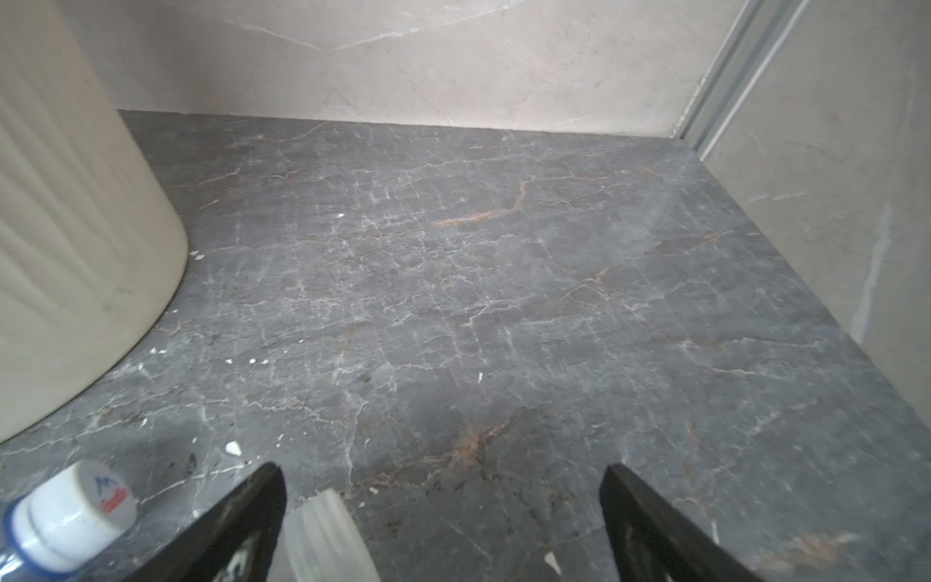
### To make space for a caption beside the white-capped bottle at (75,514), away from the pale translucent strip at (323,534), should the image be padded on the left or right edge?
Left

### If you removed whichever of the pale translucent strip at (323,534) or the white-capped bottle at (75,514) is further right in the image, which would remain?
The white-capped bottle

